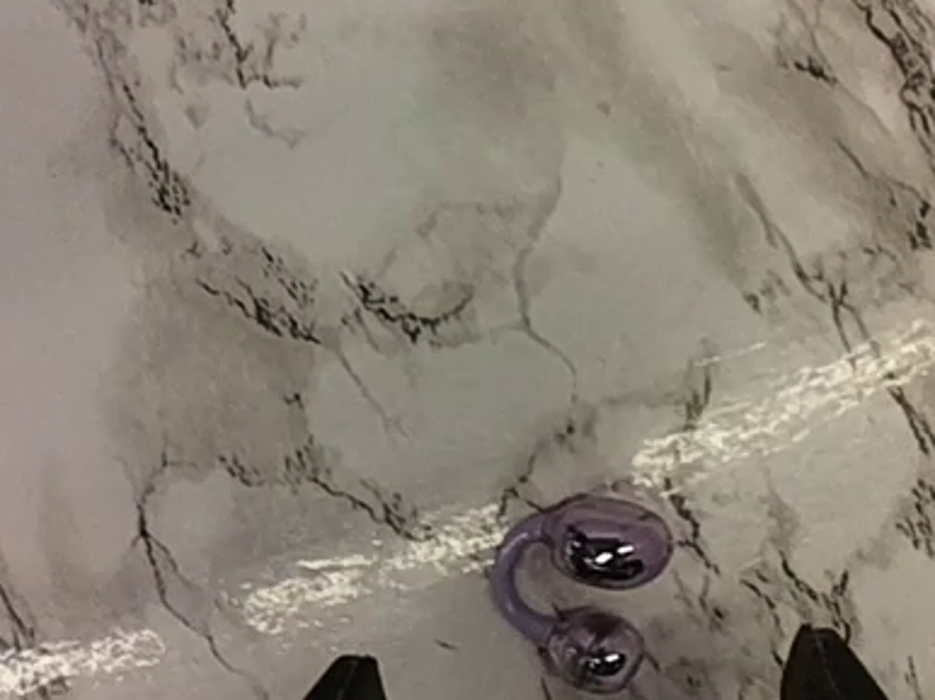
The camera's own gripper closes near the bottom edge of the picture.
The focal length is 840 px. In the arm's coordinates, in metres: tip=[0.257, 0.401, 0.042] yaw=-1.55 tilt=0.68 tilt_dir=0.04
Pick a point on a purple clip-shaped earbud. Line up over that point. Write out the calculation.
Purple clip-shaped earbud: at (597, 652)
Spot straight below the gripper: (558, 644)
Gap right in the picture ≈ 0.007 m
Gap up in the picture ≈ -0.001 m
Picture right, in the arm's axes = (cos(yaw), sin(yaw)) = (cos(-1.55), sin(-1.55)) = (0.021, -1.000)
Picture up, in the arm's axes = (-sin(yaw), cos(yaw)) = (1.000, 0.021)
Move = gap right * picture right + gap up * picture up = 0.007 * (0.021, -1.000) + (-0.001) * (1.000, 0.021) = (-0.001, -0.007) m
Target = tip + move = (0.257, 0.401) + (-0.001, -0.007) = (0.256, 0.394) m
Distance to move = sqrt((-0.001)^2 + (-0.007)^2) = 0.007 m
Lined up before the move (within 0.02 m)? 0.007 < 0.02, so yes
